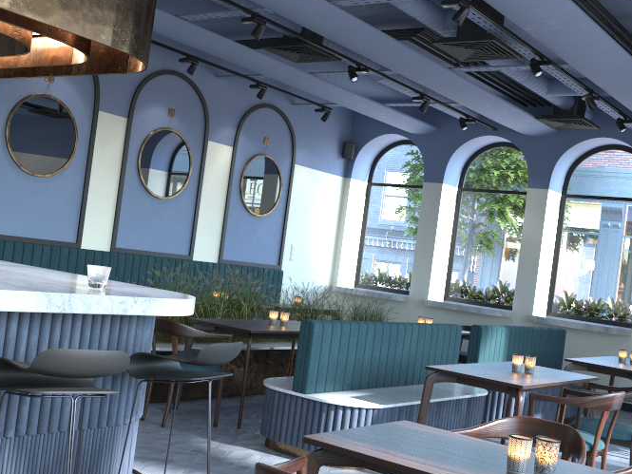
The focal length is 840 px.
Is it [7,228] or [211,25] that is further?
[211,25]

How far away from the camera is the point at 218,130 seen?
10.8 meters

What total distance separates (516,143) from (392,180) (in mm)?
2346

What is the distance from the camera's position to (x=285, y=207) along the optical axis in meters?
12.0

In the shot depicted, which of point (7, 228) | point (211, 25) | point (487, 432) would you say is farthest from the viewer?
point (211, 25)

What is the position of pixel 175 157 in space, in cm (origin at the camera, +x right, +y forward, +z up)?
(-171, 1027, 97)

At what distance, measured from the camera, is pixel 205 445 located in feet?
18.9

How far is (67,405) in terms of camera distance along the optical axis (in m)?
3.71

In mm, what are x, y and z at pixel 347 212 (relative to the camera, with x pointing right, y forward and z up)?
(487, 13087, 383)

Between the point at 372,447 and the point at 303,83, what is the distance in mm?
7519

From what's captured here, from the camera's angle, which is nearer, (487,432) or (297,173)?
(487,432)

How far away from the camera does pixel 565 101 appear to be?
10095mm

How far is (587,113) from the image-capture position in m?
10.7

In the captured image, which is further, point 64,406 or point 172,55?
point 172,55

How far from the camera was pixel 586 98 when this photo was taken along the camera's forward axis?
870 centimetres

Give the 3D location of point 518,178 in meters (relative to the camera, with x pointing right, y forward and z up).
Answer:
(2.88, 11.96, 0.84)

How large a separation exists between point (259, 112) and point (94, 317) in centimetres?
791

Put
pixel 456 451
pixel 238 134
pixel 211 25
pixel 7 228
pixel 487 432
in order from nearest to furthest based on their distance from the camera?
pixel 456 451 → pixel 487 432 → pixel 7 228 → pixel 211 25 → pixel 238 134

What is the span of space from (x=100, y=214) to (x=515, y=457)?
7473 mm

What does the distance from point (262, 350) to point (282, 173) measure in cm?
436

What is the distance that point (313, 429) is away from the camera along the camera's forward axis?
5.62 meters

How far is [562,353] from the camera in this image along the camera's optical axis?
9.44 meters

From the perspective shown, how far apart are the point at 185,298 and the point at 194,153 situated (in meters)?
6.74
